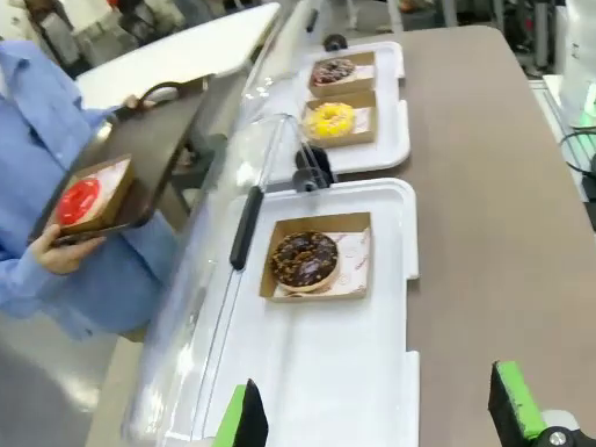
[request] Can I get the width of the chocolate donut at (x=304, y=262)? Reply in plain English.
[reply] For the chocolate donut at (x=304, y=262), the width is 0.091 metres.
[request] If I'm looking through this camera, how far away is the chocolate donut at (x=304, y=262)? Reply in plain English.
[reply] The depth of the chocolate donut at (x=304, y=262) is 0.538 metres.
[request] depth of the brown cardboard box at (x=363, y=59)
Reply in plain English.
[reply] The brown cardboard box at (x=363, y=59) is at a depth of 0.880 metres.
